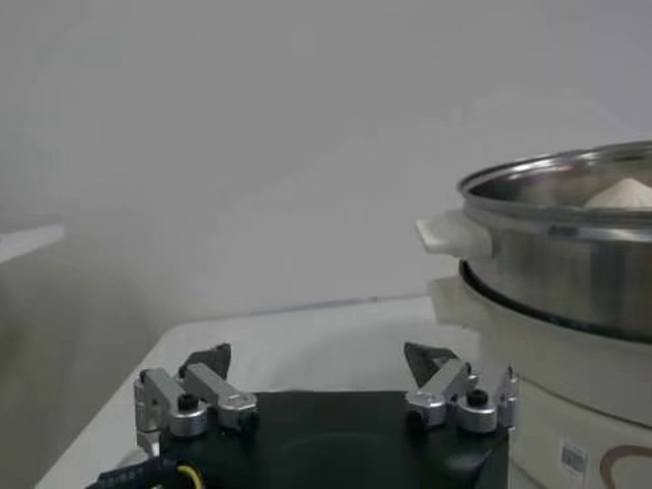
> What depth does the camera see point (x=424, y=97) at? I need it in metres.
~0.65 metres
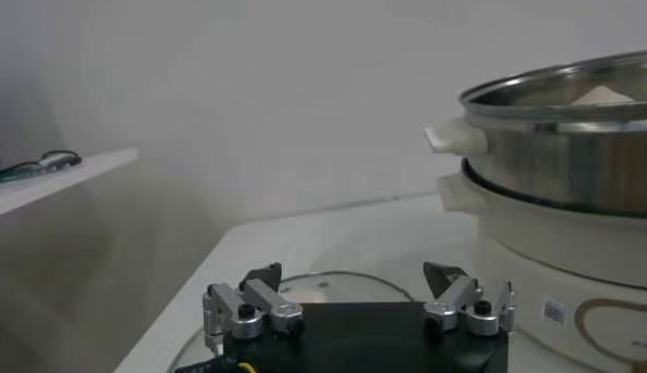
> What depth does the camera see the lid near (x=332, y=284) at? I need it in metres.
~0.47 metres
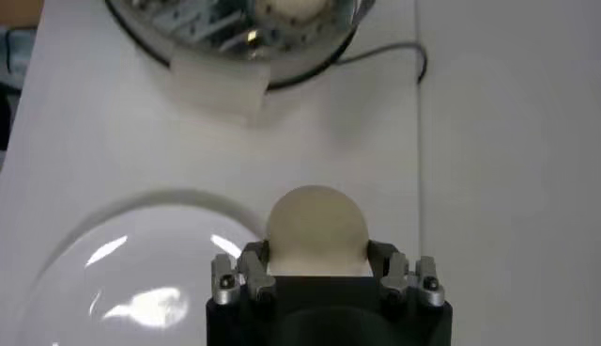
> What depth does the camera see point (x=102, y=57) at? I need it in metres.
~0.44 metres
